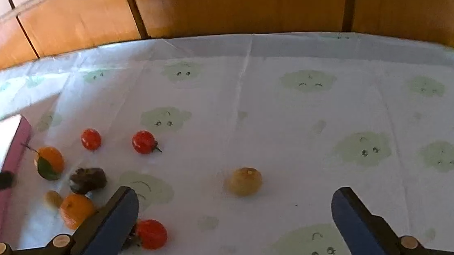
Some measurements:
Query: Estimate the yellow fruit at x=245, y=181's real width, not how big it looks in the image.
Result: I'd say 27 mm.
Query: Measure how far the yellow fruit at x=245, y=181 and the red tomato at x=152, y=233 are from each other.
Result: Close to 93 mm.
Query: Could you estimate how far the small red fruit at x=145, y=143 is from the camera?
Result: It's about 260 mm away.
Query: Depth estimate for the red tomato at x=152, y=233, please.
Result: Around 186 mm.
